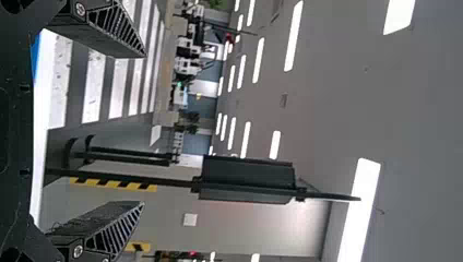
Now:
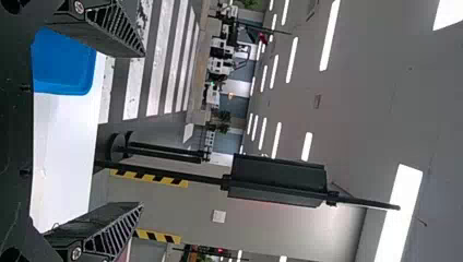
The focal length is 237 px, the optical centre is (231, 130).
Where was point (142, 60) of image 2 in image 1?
[102, 59]
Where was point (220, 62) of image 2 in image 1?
[186, 62]
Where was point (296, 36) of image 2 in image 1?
[262, 37]
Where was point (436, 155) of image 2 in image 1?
[390, 149]
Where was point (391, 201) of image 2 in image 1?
[353, 193]
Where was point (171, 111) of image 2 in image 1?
[137, 113]
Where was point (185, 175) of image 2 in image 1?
[153, 179]
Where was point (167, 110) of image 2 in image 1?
[132, 112]
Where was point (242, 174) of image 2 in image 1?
[212, 175]
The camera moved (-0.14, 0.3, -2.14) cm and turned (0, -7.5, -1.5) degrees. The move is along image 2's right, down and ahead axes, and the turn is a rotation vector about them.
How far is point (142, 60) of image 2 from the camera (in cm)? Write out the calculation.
Match in image 1: (102, 59)
Lens distortion: small
Corrected for the turn = (102, 59) rotated by (0, 7.5, 1.5) degrees = (141, 60)
Shift in x = 141 − 142 = -1 px, too small to triangulate
Depth ≈ 273.4 cm
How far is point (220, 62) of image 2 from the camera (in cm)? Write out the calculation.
Match in image 1: (186, 62)
Lens distortion: small
Corrected for the turn = (186, 62) rotated by (0, 7.5, 1.5) degrees = (219, 62)
Shift in x = 219 − 220 = -1 px, too small to triangulate
Depth ≈ 919.0 cm
